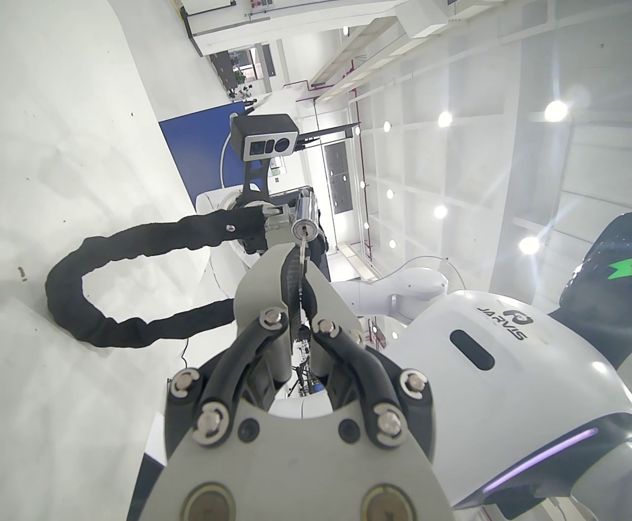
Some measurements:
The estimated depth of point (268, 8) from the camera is 3.59 m.
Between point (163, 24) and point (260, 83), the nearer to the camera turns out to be point (163, 24).
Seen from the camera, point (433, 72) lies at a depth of 3.61 m.
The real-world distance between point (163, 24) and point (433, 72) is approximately 4.05 m.
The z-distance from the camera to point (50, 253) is 0.20 m.
